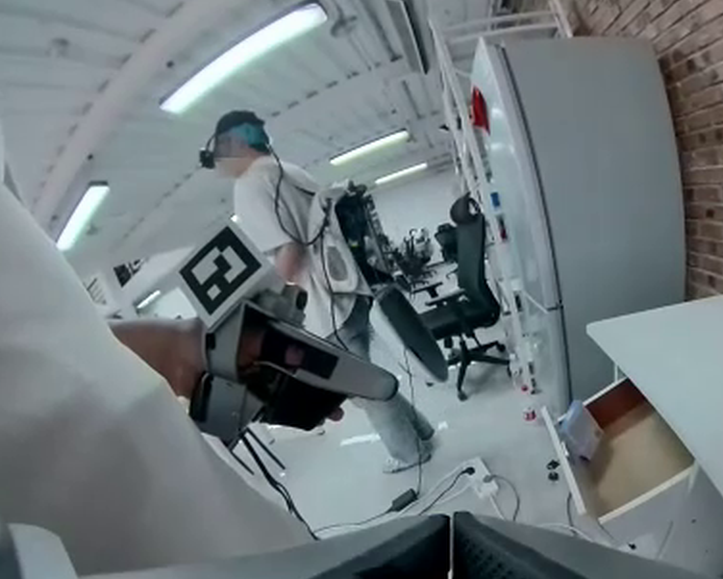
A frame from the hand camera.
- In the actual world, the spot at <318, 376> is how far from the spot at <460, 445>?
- 150.7 cm.
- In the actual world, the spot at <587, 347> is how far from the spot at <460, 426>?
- 97.3 cm.
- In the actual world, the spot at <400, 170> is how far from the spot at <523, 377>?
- 495.2 cm.
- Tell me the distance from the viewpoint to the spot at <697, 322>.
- 34.9 cm.
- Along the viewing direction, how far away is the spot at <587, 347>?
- 84.5 cm.
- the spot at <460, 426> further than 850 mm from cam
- Yep.
